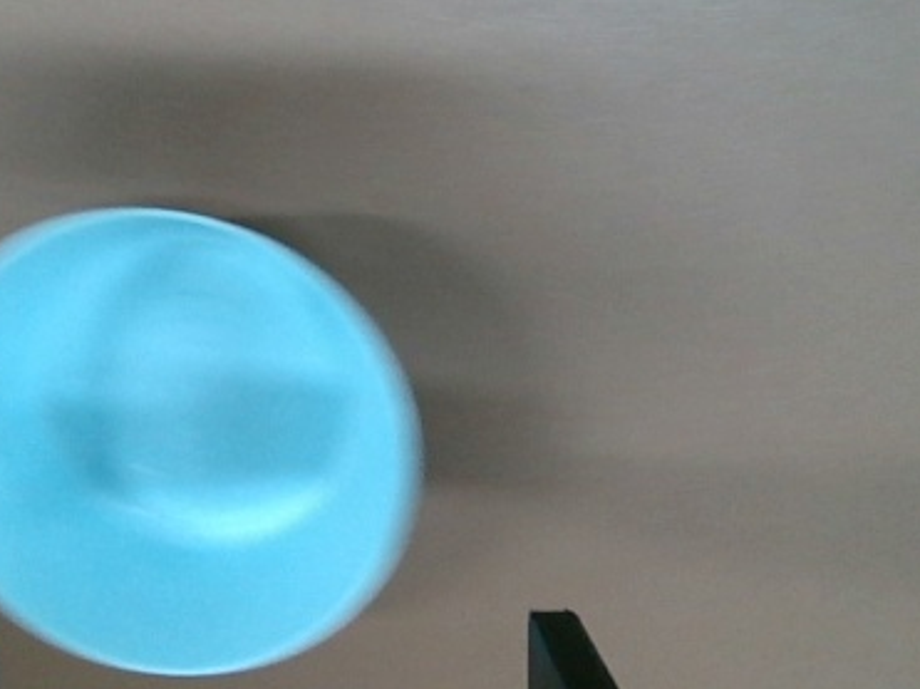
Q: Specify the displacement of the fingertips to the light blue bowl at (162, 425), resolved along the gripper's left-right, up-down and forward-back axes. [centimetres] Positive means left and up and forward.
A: [3.5, 1.1, 11.4]
